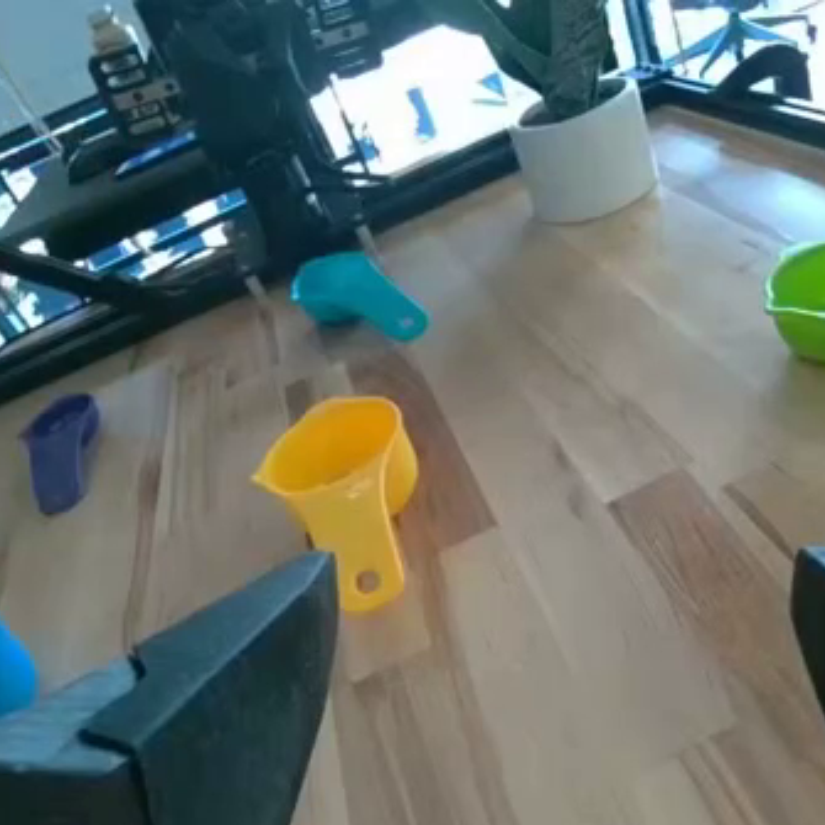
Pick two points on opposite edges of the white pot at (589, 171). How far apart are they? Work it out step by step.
Physical size ~ 9.4 cm
Opposite edges: (523, 175), (646, 134)
Apparent size = sqrt((646 - 523)**2 + (175 - 134)**2) = 130 px
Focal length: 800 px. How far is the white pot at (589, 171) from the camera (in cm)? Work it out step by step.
Distance = focal length * physical size / apparent size = 800 * 9.4 / 130 = 57.8 cm
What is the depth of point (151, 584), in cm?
41.0
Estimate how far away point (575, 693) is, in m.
0.28
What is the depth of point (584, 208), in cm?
58.8
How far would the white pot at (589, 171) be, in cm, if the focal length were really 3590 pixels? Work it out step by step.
Distance = focal length * physical size / apparent size = 3590 * 9.4 / 130 = 259.6 cm
